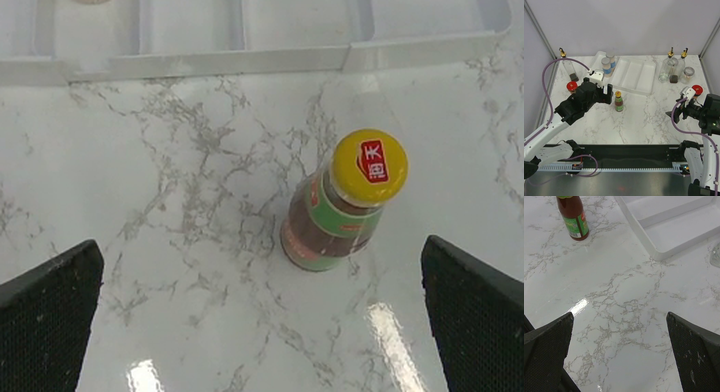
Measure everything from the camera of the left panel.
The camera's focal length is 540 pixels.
In this photo, of the point at x=437, y=369 and the sauce bottle at x=325, y=234, the one closer to the camera is the sauce bottle at x=325, y=234.
The estimated depth of the point at x=42, y=13 from the camera is 43.5 centimetres.
From the camera's viewpoint, the closer of the point at x=239, y=236 and the point at x=18, y=289 is the point at x=18, y=289.
Of the point at x=19, y=310 and the point at x=467, y=77, the camera is farther from the point at x=467, y=77.
The point at x=327, y=133 lies at roughly 43.3 centimetres from the camera.
